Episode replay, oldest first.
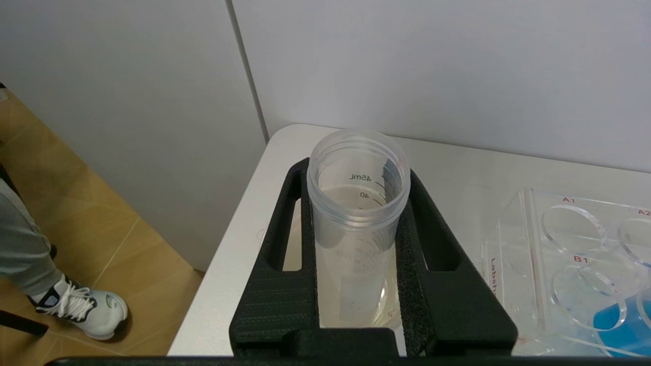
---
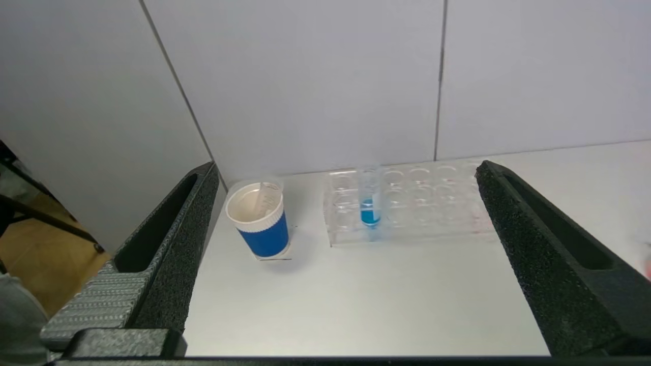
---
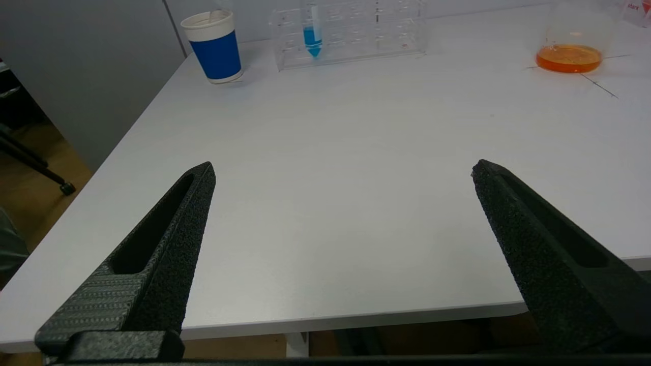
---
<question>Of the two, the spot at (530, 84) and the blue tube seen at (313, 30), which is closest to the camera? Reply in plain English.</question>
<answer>The spot at (530, 84).</answer>
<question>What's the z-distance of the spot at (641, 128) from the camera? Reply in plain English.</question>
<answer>That's 31.1 cm.</answer>
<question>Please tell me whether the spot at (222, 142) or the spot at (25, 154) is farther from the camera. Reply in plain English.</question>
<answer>That's the spot at (25, 154).</answer>
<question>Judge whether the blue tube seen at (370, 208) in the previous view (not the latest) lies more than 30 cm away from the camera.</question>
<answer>yes</answer>
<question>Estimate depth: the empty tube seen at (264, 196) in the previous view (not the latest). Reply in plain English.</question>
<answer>The depth is 47.2 cm.</answer>
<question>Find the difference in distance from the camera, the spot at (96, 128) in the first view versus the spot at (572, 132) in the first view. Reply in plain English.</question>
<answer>Close to 24.8 cm.</answer>
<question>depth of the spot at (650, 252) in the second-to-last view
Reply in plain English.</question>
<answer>Depth: 39.9 cm.</answer>
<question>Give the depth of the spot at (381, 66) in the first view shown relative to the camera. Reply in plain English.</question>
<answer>The camera is 27.1 cm from the spot at (381, 66) in the first view shown.</answer>
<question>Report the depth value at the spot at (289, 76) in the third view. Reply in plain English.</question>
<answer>Roughly 50.6 cm from the viewpoint.</answer>
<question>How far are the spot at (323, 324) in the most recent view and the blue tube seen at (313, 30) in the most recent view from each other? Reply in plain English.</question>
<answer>Just about 43.2 cm.</answer>
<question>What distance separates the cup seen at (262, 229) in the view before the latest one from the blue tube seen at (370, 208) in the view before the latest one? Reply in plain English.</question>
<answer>About 14.9 cm apart.</answer>
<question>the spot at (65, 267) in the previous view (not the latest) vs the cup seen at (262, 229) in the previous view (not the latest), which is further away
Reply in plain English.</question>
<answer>The spot at (65, 267) in the previous view (not the latest) lies farther out.</answer>
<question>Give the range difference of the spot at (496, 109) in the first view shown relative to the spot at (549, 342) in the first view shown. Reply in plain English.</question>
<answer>About 7.5 cm further away.</answer>
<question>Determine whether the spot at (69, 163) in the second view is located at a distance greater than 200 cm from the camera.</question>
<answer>no</answer>
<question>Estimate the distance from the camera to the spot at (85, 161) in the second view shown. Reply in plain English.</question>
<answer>I'd estimate 67.3 cm.</answer>
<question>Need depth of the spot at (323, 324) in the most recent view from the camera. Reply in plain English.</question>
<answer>It's roughly 22.1 cm from the lens.</answer>
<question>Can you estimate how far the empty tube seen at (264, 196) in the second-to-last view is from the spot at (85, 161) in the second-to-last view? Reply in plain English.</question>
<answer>approx 45.7 cm</answer>
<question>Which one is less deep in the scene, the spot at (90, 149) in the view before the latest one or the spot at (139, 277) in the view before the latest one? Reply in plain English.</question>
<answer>Looks like the spot at (139, 277) in the view before the latest one.</answer>
